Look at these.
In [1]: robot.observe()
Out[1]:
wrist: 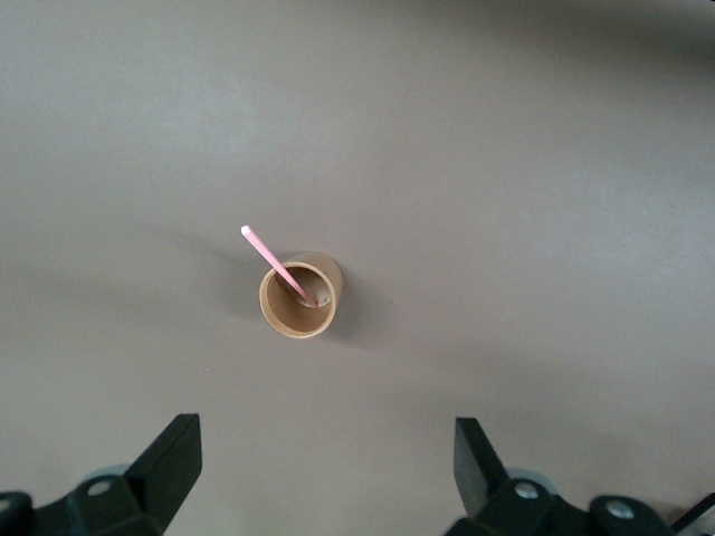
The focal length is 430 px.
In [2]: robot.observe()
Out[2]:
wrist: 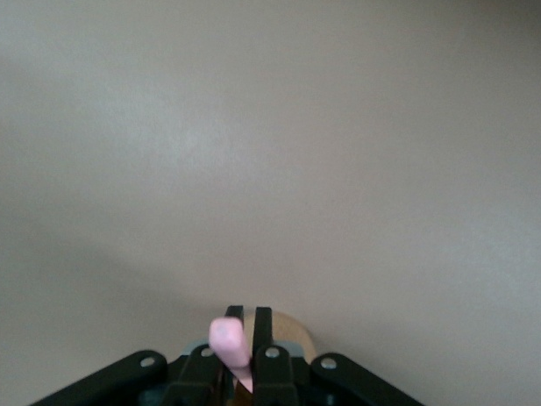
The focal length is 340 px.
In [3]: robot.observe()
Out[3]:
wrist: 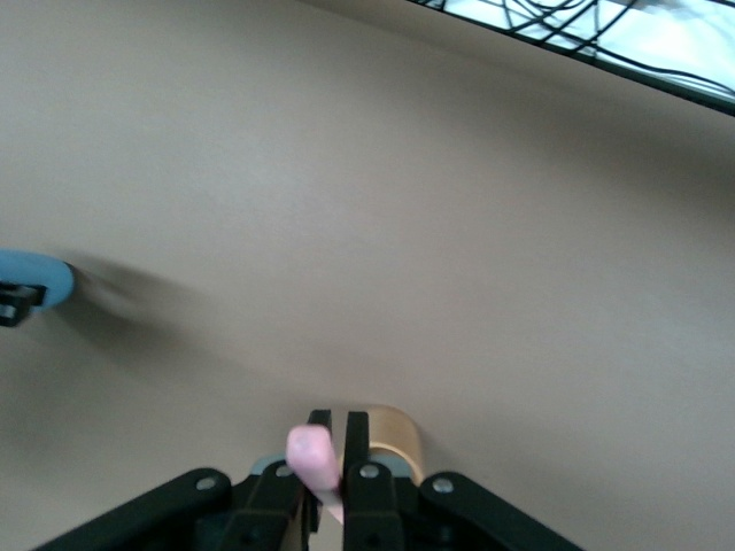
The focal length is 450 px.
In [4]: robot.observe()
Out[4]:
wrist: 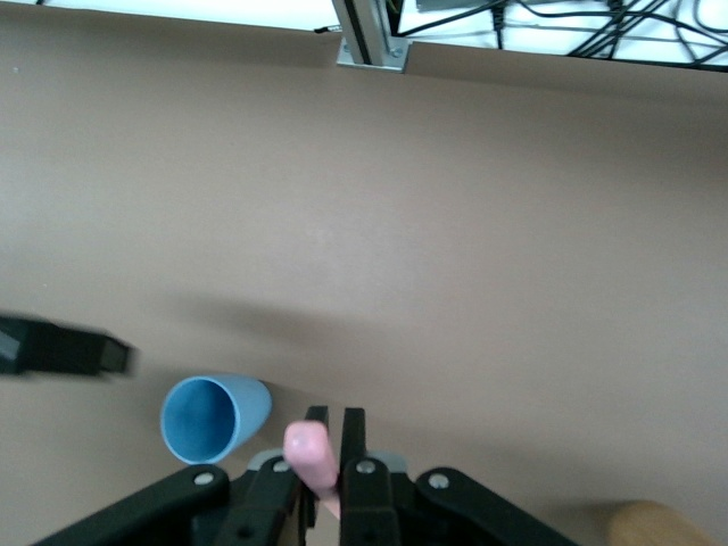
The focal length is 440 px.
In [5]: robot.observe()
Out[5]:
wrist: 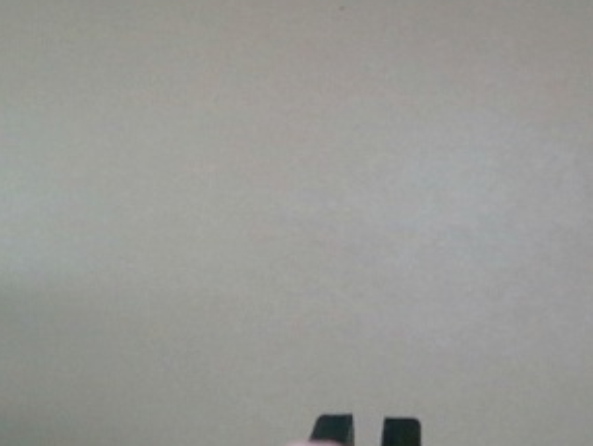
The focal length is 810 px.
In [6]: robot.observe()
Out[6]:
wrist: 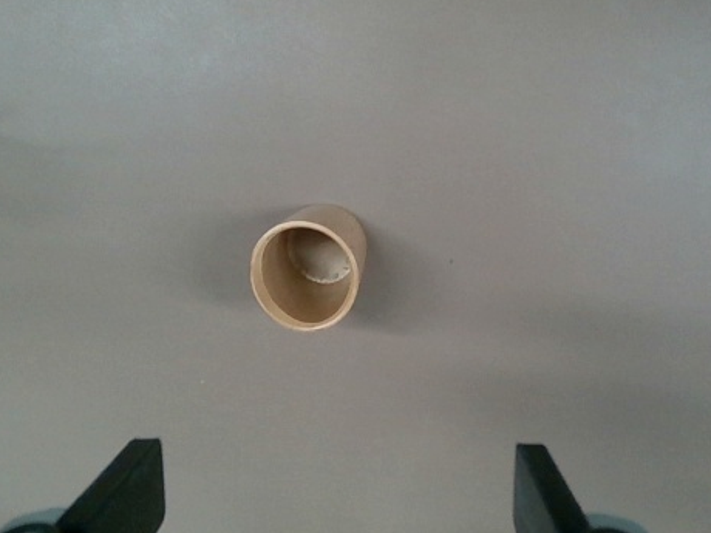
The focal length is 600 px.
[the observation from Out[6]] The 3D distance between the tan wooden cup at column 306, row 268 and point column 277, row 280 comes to 6.6 cm.
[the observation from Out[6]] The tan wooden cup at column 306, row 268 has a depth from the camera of 54.9 cm.
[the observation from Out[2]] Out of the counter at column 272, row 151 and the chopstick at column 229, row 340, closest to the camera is the chopstick.
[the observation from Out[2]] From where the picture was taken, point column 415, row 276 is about 28.7 cm away.
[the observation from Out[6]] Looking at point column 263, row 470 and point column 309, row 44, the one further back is point column 263, row 470.
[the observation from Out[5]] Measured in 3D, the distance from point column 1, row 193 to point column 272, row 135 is 19.8 cm.
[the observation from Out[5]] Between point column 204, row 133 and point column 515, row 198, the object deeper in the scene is point column 204, row 133.
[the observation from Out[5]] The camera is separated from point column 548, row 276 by 40.0 cm.
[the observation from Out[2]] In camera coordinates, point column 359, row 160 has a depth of 29.7 cm.
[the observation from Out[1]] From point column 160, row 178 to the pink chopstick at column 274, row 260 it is 25.3 cm.
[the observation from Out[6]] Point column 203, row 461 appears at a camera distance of 62.2 cm.
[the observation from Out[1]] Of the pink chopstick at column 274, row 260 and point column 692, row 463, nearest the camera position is the pink chopstick at column 274, row 260.
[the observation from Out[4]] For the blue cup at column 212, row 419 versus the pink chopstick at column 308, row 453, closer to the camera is the pink chopstick.
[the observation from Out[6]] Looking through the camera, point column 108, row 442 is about 62.5 cm away.
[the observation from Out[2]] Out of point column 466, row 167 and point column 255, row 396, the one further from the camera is point column 466, row 167.
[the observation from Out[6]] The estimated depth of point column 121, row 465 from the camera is 13.8 cm.
